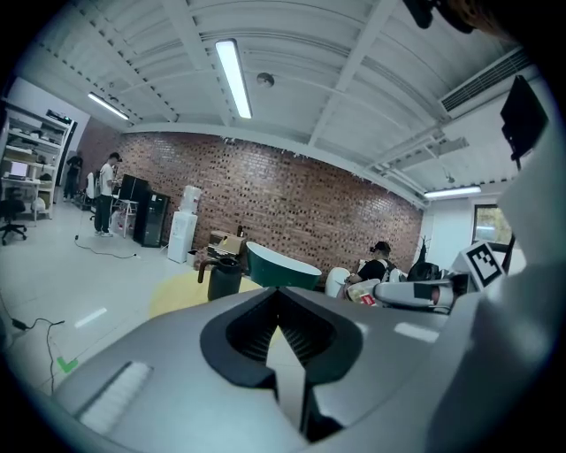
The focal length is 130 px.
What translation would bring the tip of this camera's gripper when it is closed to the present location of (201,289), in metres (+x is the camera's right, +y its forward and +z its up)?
(-0.393, 0.436, -0.251)

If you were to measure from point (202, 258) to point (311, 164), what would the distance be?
2.451m

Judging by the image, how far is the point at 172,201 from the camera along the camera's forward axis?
2142 millimetres

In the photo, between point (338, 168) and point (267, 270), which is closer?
point (267, 270)

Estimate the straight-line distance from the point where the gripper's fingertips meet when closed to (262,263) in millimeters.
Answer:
1642

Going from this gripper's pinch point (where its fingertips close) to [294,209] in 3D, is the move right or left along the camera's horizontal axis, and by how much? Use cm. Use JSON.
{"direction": "right", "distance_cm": 20.1}

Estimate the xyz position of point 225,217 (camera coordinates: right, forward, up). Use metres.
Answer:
(-0.976, 2.226, 0.156)

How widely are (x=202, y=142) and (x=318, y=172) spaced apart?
2.305 metres

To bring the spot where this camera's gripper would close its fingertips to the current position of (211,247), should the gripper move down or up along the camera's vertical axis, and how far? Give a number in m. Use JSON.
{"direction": "down", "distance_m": 0.272}

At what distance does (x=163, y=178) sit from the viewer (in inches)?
82.53

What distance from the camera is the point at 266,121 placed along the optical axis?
2.086 metres

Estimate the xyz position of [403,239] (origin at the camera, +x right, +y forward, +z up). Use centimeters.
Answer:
(285.5, 248.4, -31.1)

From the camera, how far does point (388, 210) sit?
241.2 cm

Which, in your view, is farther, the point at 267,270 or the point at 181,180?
the point at 181,180

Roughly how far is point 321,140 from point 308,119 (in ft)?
1.860

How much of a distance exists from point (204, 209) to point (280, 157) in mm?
1652

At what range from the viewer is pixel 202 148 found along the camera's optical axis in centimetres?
212.6

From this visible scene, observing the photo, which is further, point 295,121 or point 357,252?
point 357,252

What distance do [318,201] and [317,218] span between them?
0.300 metres

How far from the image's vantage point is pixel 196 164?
2.138 meters

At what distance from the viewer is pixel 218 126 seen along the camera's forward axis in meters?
2.099

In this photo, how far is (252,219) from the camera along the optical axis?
225.4cm

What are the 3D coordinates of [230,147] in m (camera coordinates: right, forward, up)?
(-0.948, 2.161, 1.454)

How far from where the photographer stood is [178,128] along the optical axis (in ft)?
6.688

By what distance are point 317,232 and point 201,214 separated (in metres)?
2.126
